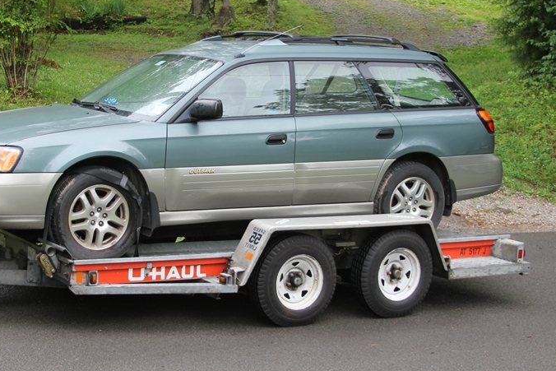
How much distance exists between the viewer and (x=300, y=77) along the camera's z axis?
24.1 ft

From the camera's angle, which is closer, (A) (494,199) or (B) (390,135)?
(B) (390,135)

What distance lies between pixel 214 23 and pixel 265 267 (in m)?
16.7

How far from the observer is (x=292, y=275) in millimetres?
6733

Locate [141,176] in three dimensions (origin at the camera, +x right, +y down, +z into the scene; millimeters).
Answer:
(-1022, -68, 6602)

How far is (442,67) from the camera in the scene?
8.12 metres

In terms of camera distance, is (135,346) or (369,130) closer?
(135,346)

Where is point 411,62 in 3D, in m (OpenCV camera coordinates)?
(1.19, -1.09, 7.92)

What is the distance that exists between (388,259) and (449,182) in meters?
1.18

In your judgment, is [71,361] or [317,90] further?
[317,90]

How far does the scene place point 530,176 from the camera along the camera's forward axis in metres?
12.5

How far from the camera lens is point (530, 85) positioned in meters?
15.7

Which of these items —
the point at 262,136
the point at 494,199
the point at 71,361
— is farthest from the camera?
the point at 494,199

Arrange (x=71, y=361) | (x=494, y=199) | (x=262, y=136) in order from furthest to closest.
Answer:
(x=494, y=199)
(x=262, y=136)
(x=71, y=361)

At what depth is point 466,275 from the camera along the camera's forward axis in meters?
7.36

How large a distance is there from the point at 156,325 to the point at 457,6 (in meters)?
22.2

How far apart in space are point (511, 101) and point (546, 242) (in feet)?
18.4

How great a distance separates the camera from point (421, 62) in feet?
26.2

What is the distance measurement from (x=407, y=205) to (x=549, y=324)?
150 cm

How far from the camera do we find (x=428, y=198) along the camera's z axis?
784 cm

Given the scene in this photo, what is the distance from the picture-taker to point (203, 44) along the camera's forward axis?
315 inches

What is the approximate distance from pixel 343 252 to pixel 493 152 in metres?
1.95

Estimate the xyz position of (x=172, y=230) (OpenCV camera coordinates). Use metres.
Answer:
(-0.87, 0.37, 7.25)
